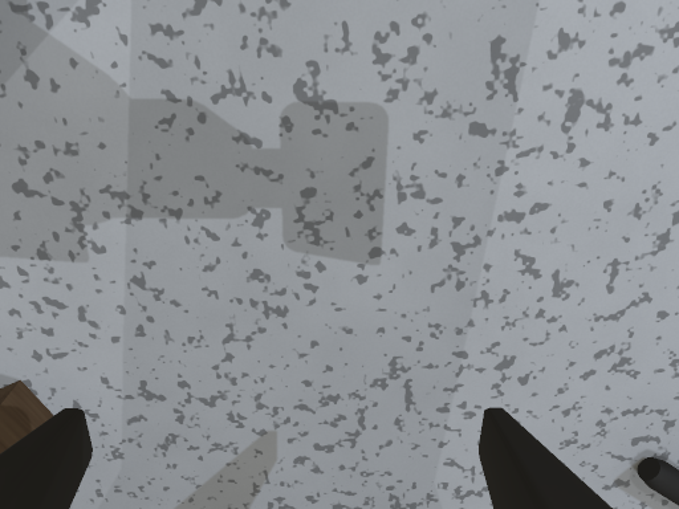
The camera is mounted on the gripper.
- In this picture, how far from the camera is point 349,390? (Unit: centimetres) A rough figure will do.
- 22 centimetres
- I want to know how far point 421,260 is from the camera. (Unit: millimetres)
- 191 millimetres
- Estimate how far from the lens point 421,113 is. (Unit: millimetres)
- 168 millimetres
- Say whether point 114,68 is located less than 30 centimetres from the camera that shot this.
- yes
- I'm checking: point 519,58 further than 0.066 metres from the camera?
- yes
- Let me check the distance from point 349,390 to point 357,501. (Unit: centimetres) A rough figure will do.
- 6 centimetres
